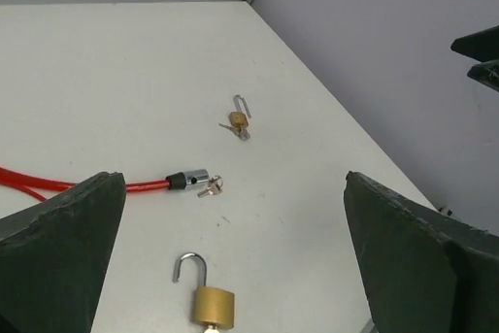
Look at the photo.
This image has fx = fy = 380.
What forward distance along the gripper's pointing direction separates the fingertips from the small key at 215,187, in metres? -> 0.217 metres
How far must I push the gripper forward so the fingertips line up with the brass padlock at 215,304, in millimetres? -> 47 millimetres
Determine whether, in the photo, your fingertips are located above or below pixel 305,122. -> below
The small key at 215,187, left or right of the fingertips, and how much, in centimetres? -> 2.7 centimetres to the left
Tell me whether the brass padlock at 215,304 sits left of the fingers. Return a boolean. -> true
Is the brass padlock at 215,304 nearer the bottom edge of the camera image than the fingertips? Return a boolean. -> true
